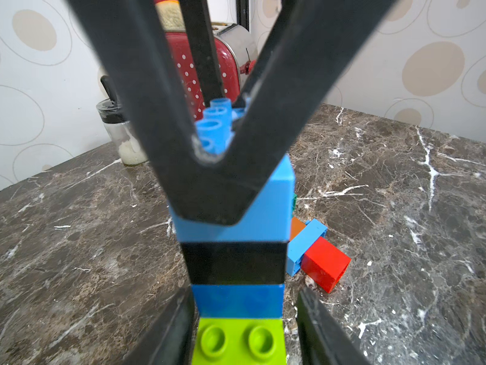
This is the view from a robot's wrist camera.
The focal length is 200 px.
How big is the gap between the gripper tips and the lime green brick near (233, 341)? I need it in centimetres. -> Approximately 2.5 cm.
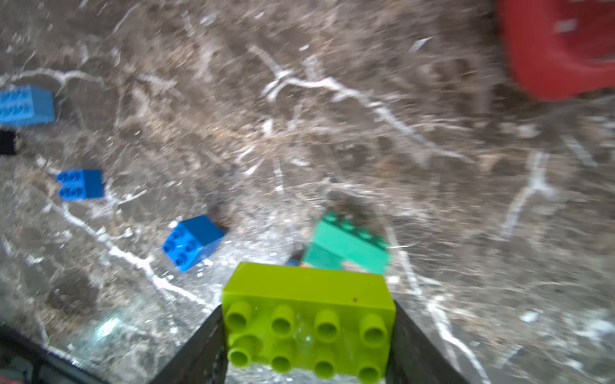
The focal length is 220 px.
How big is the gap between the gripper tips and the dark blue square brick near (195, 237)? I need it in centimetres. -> Approximately 14.6 cm.
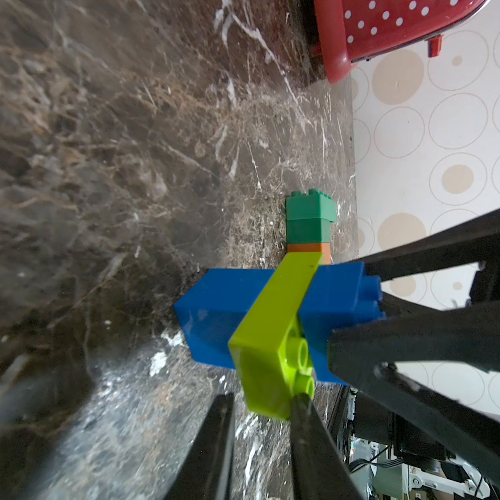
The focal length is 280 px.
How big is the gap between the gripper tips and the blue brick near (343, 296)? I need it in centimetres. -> Approximately 4.6 cm.
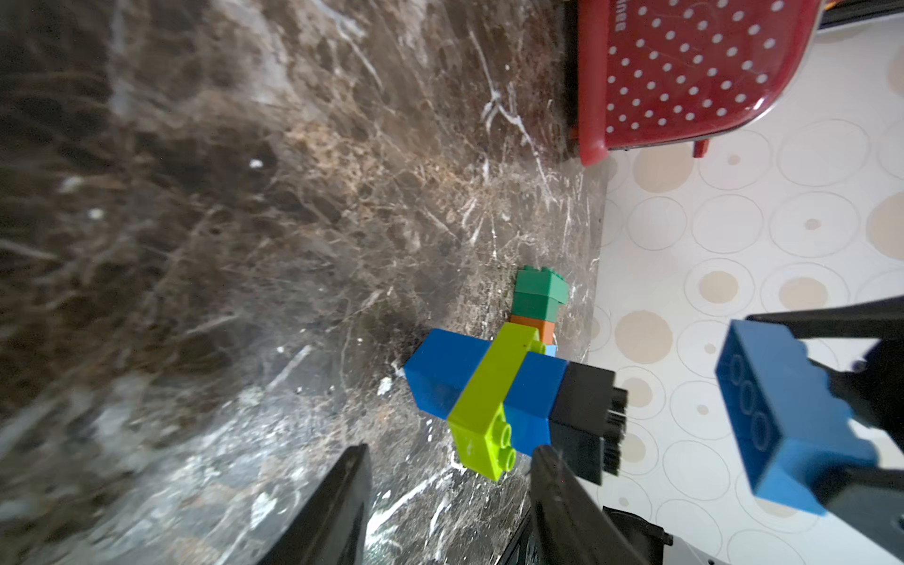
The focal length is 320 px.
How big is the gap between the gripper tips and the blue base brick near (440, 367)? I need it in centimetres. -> Approximately 6.6 cm.
